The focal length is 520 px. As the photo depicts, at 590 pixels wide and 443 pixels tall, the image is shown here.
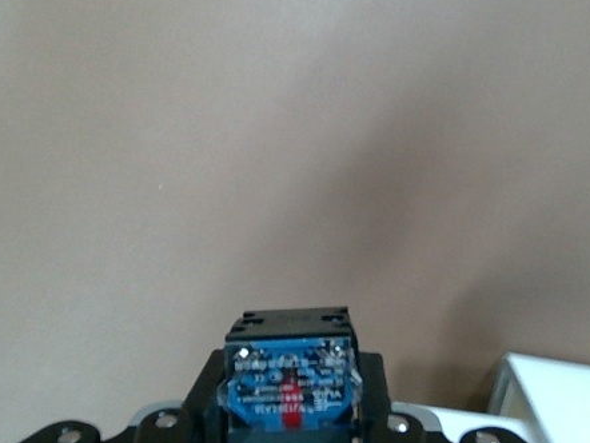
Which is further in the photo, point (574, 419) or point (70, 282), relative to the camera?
point (70, 282)

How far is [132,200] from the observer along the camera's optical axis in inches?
17.28

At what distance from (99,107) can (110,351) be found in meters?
0.224

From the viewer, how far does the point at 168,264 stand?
0.456 metres

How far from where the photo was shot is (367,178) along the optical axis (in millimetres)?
412

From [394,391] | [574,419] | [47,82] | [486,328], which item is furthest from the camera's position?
[394,391]

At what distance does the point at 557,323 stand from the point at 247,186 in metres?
0.293

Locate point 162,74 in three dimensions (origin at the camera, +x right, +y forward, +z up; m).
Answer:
(-0.102, 0.401, 0.114)

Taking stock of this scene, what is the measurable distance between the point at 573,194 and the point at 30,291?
47.3cm

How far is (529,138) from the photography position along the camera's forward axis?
38.8 cm

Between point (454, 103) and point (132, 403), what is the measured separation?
1.318 ft

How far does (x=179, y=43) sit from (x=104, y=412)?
35.5cm

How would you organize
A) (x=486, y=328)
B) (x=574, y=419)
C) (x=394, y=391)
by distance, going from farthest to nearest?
(x=394, y=391) > (x=486, y=328) > (x=574, y=419)

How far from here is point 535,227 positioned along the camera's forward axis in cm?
41.2

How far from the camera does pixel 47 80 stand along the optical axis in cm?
41.2

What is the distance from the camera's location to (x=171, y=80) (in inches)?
15.82

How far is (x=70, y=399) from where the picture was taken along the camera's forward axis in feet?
1.692

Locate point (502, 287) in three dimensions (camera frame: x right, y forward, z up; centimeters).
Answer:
(17.8, 43.3, -5.7)

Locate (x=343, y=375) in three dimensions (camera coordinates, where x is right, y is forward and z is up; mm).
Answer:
(13, 134, -40)

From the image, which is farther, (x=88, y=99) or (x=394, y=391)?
(x=394, y=391)

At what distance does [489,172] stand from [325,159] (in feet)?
0.432

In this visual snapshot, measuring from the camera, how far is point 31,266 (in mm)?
469
